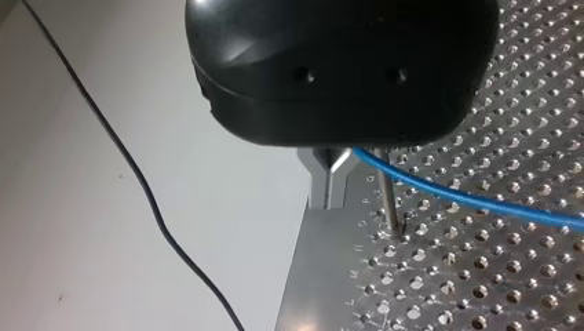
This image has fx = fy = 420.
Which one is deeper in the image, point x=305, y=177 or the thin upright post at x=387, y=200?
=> point x=305, y=177
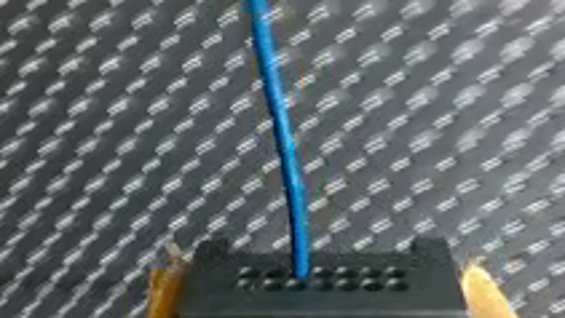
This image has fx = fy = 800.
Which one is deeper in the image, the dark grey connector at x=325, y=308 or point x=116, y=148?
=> point x=116, y=148
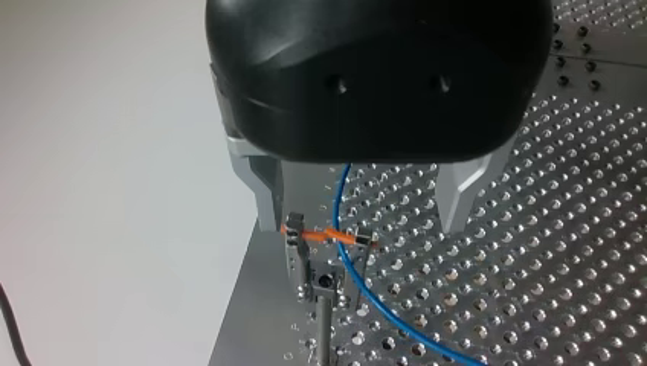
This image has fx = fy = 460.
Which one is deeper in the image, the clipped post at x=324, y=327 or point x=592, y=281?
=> point x=592, y=281
